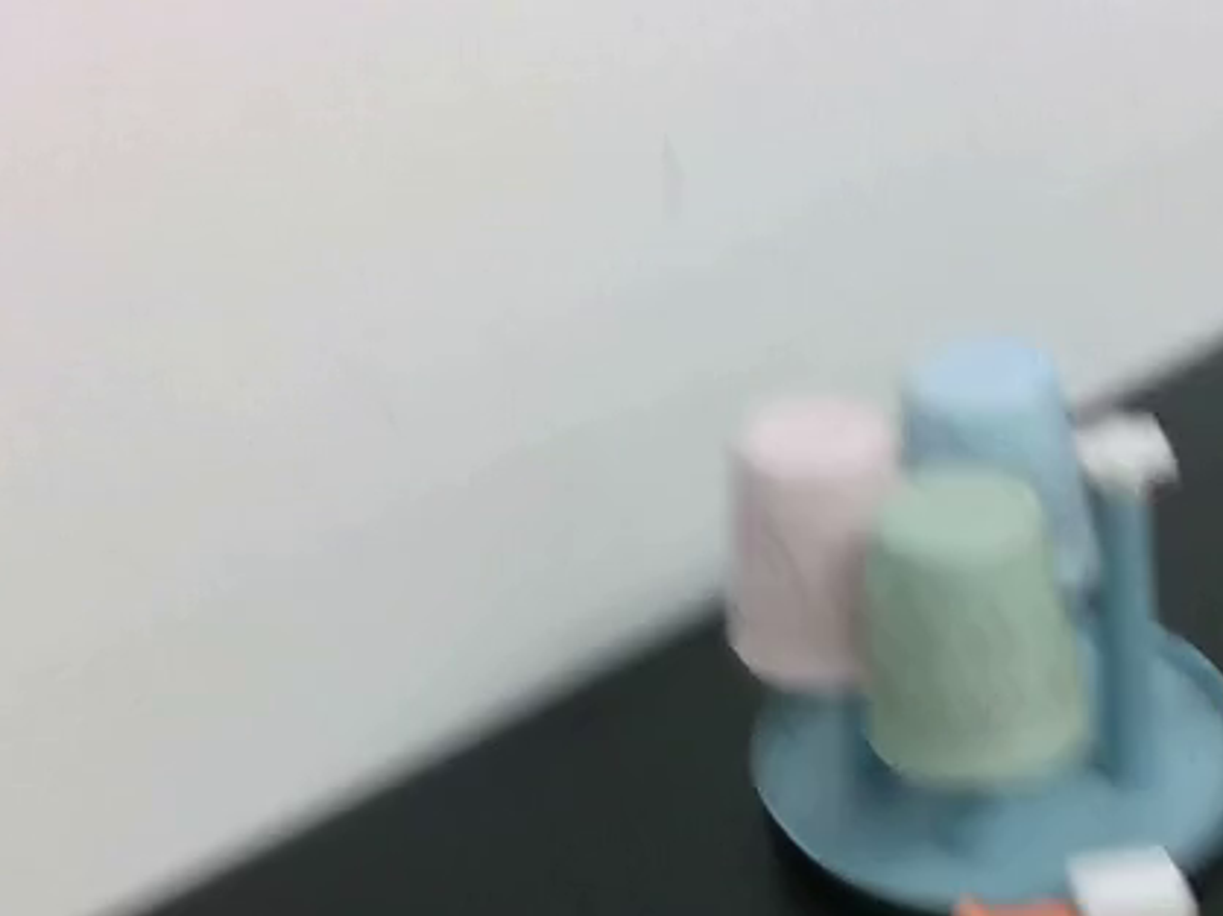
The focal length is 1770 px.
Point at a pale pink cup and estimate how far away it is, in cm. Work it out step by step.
Pixel: (814, 458)
Endpoints: (809, 692), (816, 396)
Apparent size = √((816 - 809)² + (692 - 396)²) = 296 px
True size ≈ 11.3 cm
Distance from the camera = focal length · true size / apparent size = 1770 · 11.3 / 296 = 67.6 cm
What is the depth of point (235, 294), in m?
0.65
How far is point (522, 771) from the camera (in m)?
0.75
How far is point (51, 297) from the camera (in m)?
0.61
